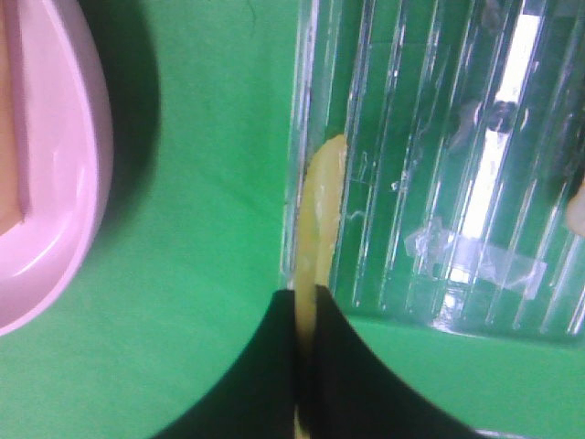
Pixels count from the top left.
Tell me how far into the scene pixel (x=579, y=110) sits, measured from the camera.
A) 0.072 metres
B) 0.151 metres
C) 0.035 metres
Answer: B) 0.151 metres
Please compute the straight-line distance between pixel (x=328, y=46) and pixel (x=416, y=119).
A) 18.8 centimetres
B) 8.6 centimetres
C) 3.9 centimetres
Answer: C) 3.9 centimetres
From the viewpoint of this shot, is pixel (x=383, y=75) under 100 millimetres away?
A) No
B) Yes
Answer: A) No
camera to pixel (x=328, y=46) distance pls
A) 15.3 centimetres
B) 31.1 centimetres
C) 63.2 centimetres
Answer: A) 15.3 centimetres
